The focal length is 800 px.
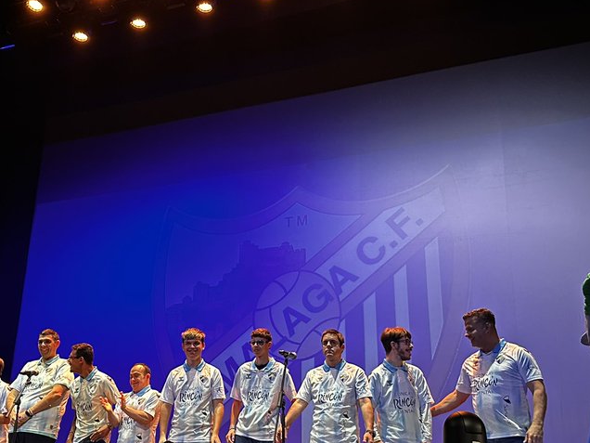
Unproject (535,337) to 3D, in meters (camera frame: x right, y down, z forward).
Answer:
(2.16, 1.06, 7.42)

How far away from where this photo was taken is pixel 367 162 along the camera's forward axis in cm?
858

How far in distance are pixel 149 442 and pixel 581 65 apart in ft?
17.8

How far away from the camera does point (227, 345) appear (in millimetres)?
8439

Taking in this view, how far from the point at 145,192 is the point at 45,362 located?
304cm

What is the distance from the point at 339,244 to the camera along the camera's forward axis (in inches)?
328

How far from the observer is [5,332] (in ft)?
30.4

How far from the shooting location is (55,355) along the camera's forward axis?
7057 millimetres

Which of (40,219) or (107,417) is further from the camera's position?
(40,219)

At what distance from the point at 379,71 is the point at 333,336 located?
348 centimetres

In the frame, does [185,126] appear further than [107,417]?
Yes

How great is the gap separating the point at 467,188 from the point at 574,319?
1.61 meters

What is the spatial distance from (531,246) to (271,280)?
2.60 m

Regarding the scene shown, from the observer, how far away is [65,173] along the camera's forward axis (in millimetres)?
9956

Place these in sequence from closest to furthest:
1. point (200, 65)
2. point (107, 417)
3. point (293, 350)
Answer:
1. point (107, 417)
2. point (293, 350)
3. point (200, 65)

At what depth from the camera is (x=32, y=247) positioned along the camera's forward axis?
9.73 meters

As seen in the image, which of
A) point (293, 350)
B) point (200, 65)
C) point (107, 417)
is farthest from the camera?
point (200, 65)

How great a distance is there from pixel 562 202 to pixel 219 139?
151 inches

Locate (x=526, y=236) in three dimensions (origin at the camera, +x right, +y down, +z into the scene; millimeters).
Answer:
(2149, 147, 7710)

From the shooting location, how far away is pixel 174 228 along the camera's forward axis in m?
9.14

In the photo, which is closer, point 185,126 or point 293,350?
point 293,350

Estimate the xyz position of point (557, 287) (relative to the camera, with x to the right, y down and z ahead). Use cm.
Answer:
(237, 61, 749)

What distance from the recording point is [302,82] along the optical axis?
9.13 m
